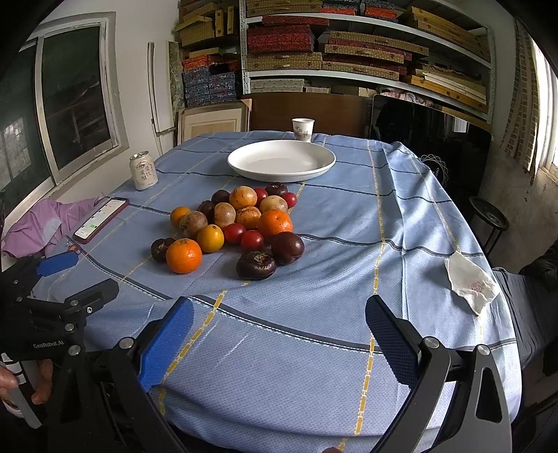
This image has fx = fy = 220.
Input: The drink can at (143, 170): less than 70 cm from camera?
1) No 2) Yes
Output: 2
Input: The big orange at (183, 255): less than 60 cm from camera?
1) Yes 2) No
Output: 1
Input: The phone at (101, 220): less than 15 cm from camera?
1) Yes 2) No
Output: 2
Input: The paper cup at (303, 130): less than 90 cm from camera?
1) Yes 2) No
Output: 1
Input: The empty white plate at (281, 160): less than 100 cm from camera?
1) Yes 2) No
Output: 1
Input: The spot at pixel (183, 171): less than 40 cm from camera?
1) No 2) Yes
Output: 1
